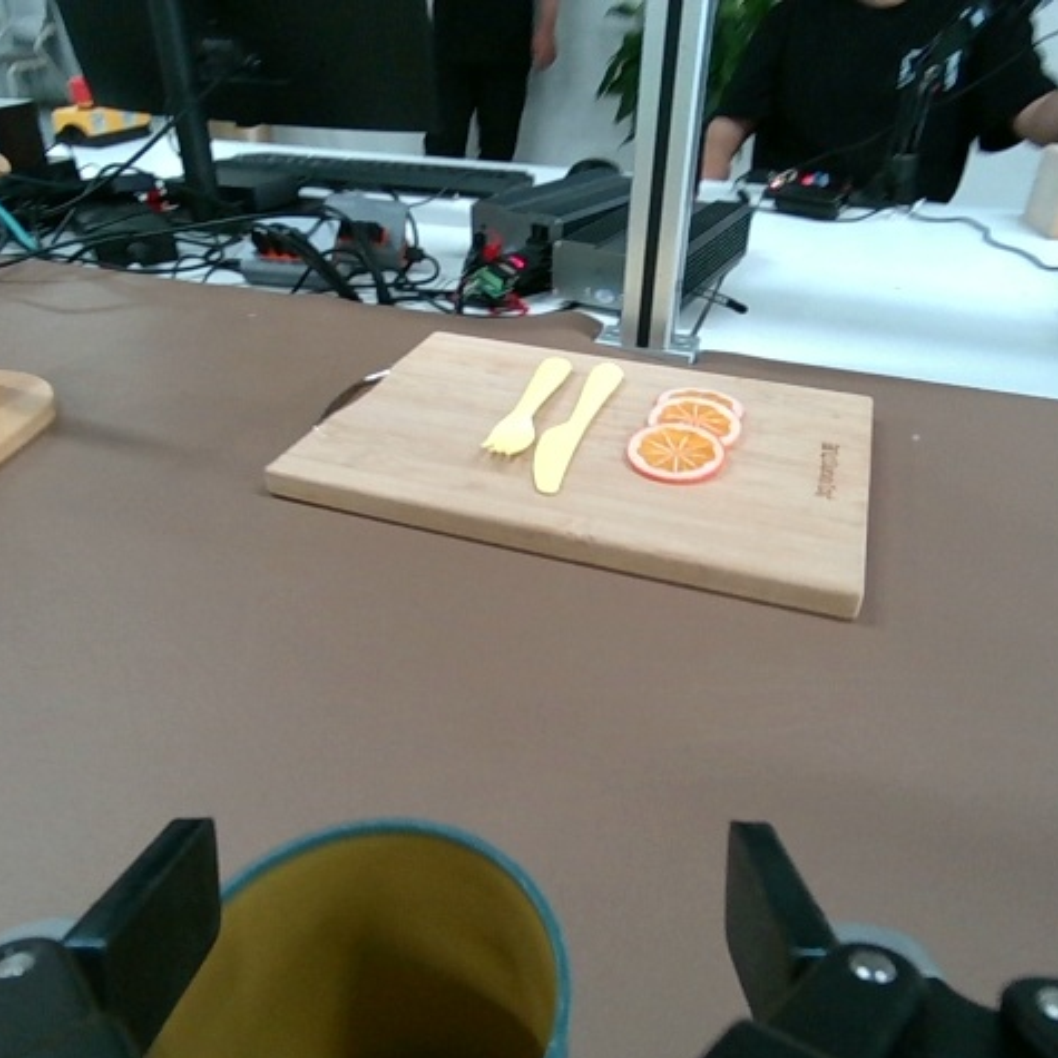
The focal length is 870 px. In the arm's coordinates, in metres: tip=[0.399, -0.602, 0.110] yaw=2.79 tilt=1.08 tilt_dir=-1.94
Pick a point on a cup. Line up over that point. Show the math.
Cup: at (390, 965)
Spot straight below the gripper: (474, 939)
Error right in the image: about -0.019 m
Error up in the image: about 0.007 m, ignoring height (the point only appears below the landing spot because of the viewpoint)
Image right, in the arm's axes = (cos(yaw), sin(yaw)) = (cos(2.79), sin(2.79)) = (-0.939, 0.344)
Image up, in the arm's axes = (-sin(yaw), cos(yaw)) = (-0.344, -0.939)
Move = error right * image right + error up * image up = -0.019 * (-0.939, 0.344) + 0.007 * (-0.344, -0.939) = (0.015, -0.013) m
Goal = tip + move = (0.399, -0.602) + (0.015, -0.013) = (0.414, -0.615) m
Distance to move = sqrt(0.015^2 + (-0.013)^2) = 0.01985 m
Lined up already (within 0.02 m)? 0.01985 < 0.02, so yes
